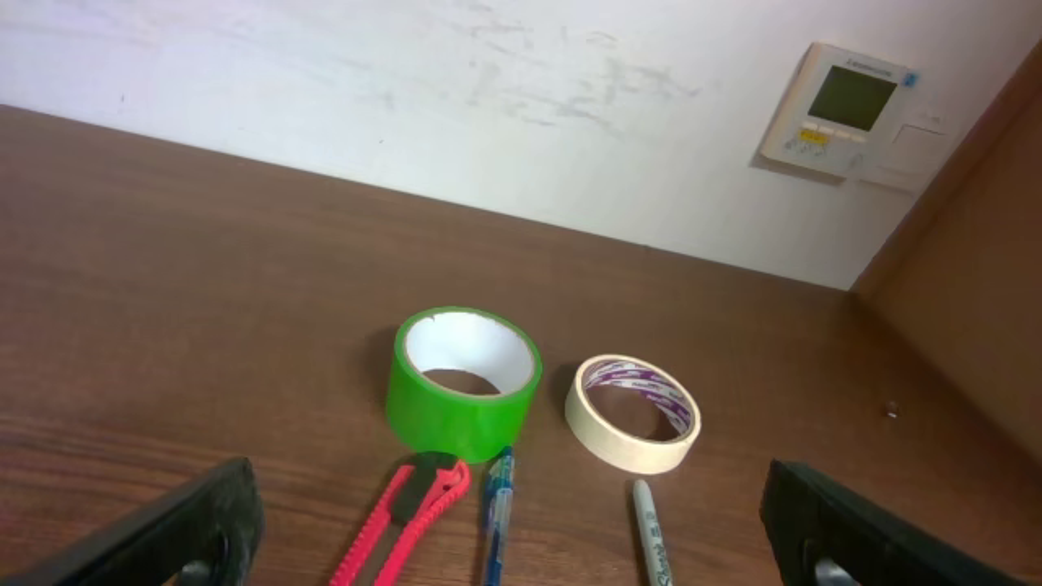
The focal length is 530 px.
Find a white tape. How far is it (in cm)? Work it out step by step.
Location: (639, 454)
Endpoints: (573, 385), (691, 444)
Size in the image = sqrt((691 - 573)**2 + (444 - 385)**2) = 132 px
Real size ~ 8.3 cm
Depth = focal length * real size / size in the image = 530 * 8.3 / 132 = 33.3 cm
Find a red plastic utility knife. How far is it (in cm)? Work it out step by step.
Location: (429, 485)
Endpoints: (376, 506), (417, 539)
Size in the image = sqrt((417 - 376)**2 + (539 - 506)**2) = 53 px
Real size ~ 2.6 cm
Depth = focal length * real size / size in the image = 530 * 2.6 / 53 = 26.0 cm
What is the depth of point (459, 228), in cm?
56.9
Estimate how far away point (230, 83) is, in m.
0.540
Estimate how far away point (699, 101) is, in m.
0.569
